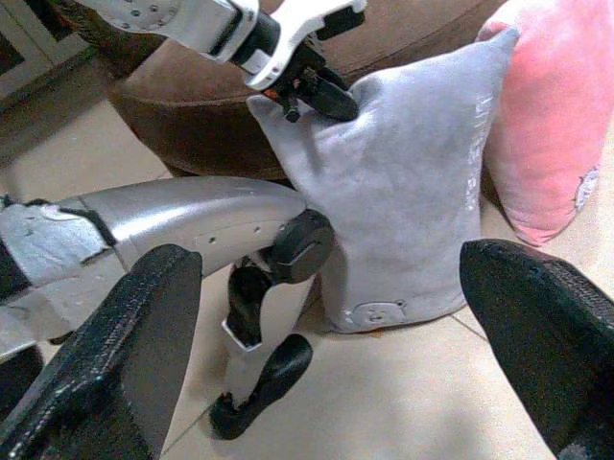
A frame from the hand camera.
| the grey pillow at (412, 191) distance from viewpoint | 43 centimetres |
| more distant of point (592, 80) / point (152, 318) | Point (592, 80) |
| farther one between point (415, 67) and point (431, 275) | Point (431, 275) |
